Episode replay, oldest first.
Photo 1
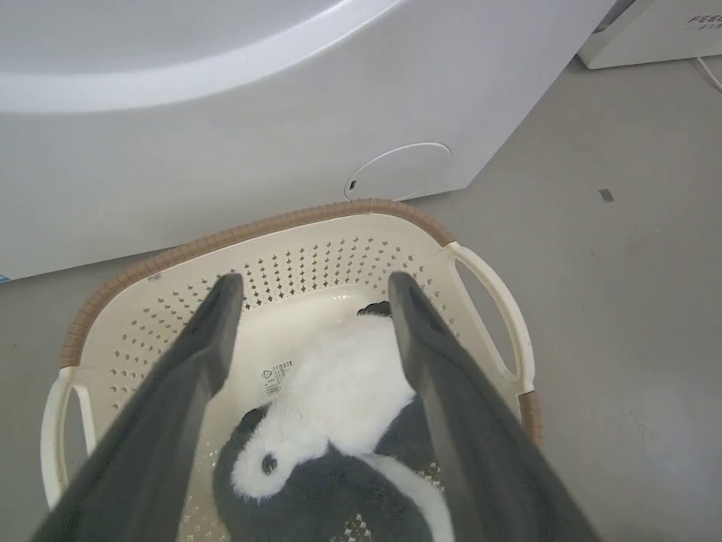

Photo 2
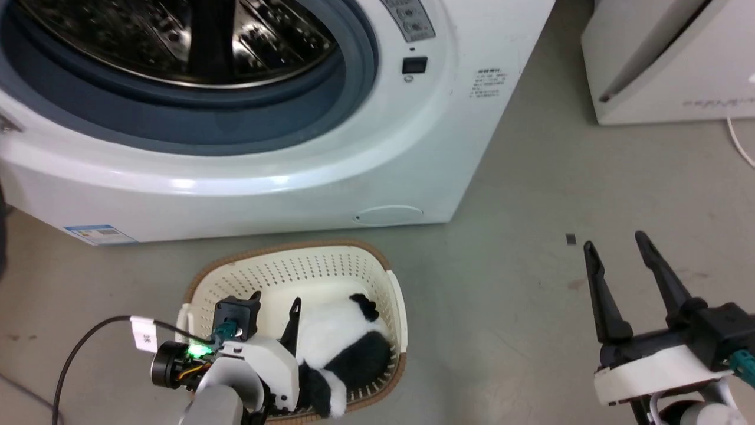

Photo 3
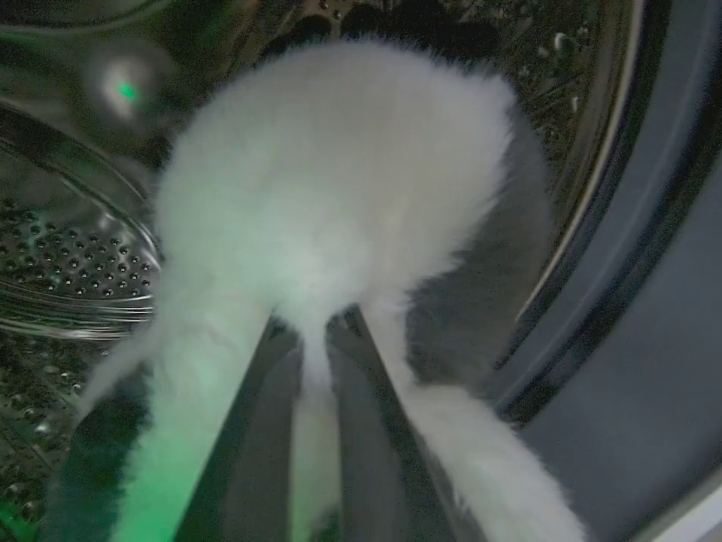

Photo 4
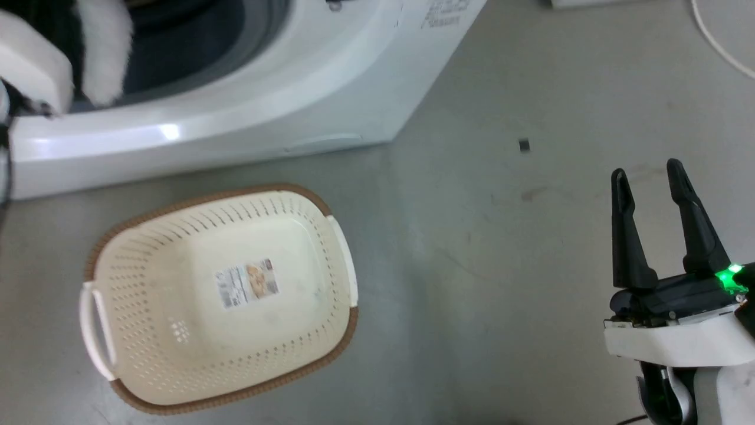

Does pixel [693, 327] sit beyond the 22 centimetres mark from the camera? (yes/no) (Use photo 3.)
no
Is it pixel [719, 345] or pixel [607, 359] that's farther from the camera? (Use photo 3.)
pixel [607, 359]
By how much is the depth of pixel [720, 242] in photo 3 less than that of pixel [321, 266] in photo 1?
24.5 centimetres
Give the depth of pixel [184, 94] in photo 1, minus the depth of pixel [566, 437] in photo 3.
4.9 centimetres
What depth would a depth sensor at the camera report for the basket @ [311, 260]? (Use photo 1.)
35.3 centimetres
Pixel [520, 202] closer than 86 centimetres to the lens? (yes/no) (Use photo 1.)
yes
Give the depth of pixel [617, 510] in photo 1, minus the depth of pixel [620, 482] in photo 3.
25.6 centimetres
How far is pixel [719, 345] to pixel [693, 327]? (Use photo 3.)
0.9 centimetres
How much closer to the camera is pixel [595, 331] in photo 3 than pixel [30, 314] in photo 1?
20.6 centimetres
